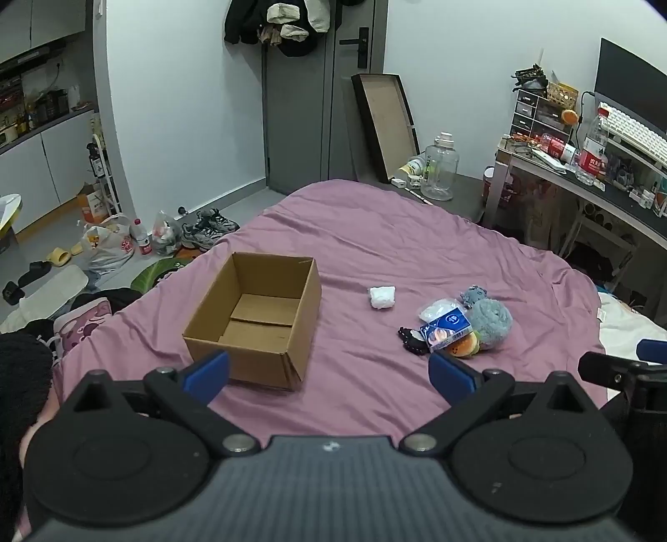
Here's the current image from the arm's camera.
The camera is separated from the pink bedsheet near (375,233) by 734 mm.
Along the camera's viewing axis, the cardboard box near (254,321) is 516 mm out.
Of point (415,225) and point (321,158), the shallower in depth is point (415,225).
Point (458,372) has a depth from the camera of 106 mm.
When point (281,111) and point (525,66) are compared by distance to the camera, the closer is point (525,66).
